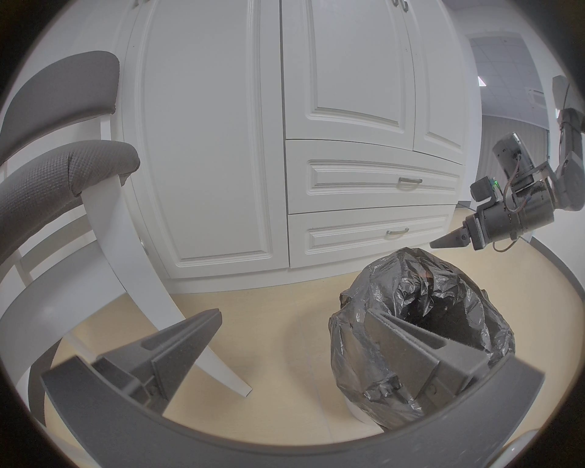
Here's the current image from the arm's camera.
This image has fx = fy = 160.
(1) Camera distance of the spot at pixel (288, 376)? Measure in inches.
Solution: 11.0
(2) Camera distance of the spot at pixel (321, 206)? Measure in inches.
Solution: 16.2
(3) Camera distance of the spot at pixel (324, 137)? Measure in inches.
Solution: 13.0
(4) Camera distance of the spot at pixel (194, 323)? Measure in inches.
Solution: 2.6
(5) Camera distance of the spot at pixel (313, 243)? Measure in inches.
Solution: 18.3
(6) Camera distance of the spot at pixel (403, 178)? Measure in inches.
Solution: 15.7
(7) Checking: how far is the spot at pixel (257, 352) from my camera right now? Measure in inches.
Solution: 13.0
